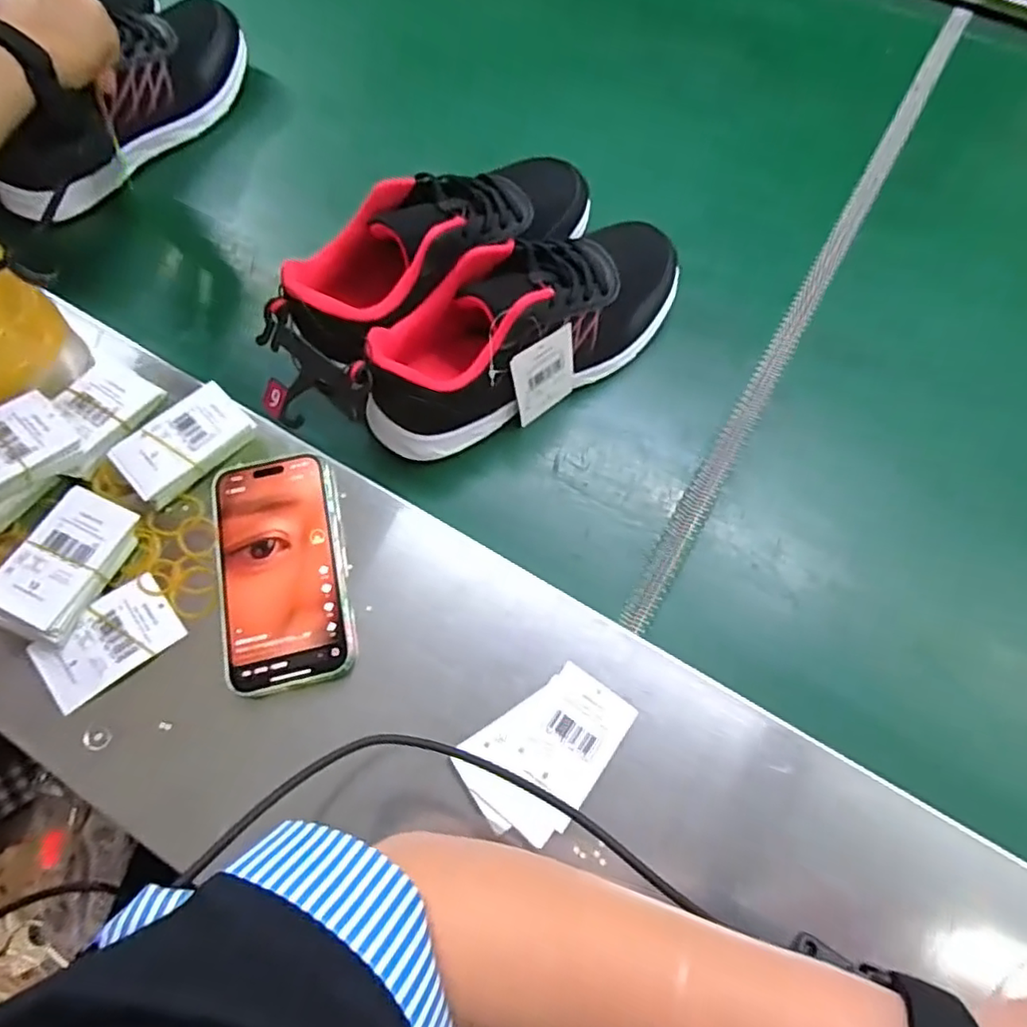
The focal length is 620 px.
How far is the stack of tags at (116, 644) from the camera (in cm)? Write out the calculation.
Edges: (43, 683), (167, 599)
Physical size across the view ≈ 9.1 cm
Size in the image = sqrt((167 - 43)^2 + (683 - 599)^2) = 150 px
Depth = focal length * physical size / size in the image = 620 * 9.1 / 150 = 37.6 cm
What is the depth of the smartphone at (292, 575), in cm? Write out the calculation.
Edges: (274, 459), (296, 687)
Physical size across the view ≈ 14.5 cm
Size in the image = sqrt((296 - 274)^2 + (687 - 459)^2) = 229 px
Depth = focal length * physical size / size in the image = 620 * 14.5 / 229 = 39.3 cm
